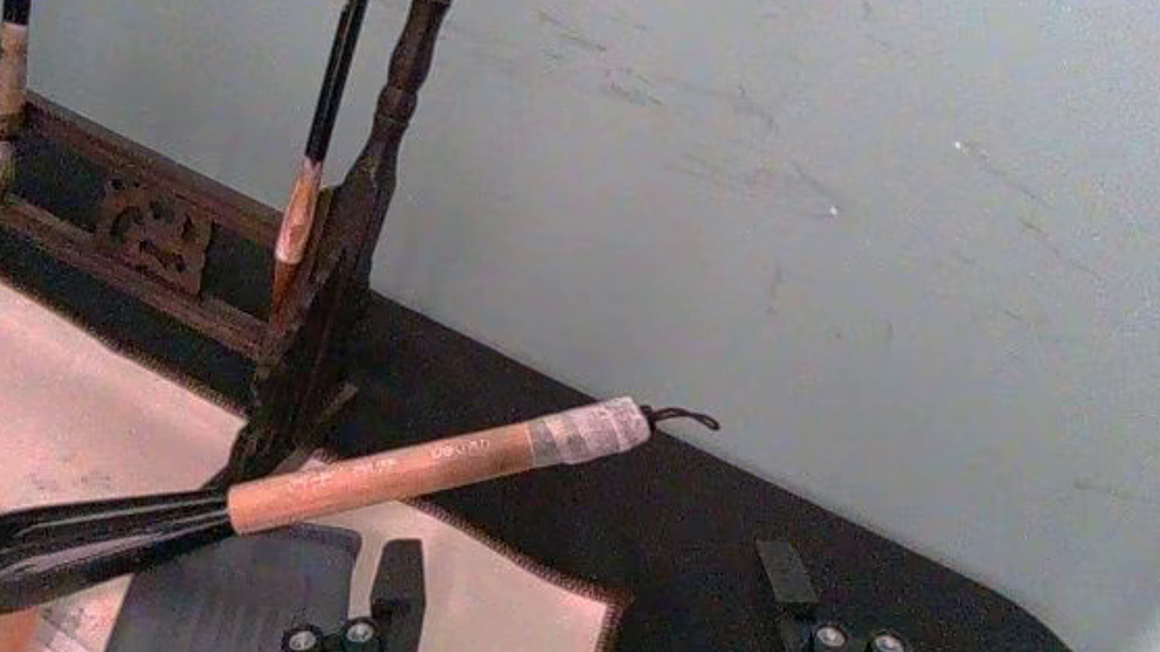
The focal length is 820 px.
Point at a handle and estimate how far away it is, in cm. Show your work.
Location: (590, 432)
Edge pixels: (229, 514), (645, 420)
Span in pixels = √((645 − 229)² + (514 − 420)²) = 426 px
True span ≈ 11.3 cm
Depth = focal length × true span ÷ span in pixels = 820 × 11.3 ÷ 426 = 21.8 cm
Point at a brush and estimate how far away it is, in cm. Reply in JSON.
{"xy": [26, 557], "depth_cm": 20.5}
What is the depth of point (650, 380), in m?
0.470
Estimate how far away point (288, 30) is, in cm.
45.6
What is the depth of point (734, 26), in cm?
39.3
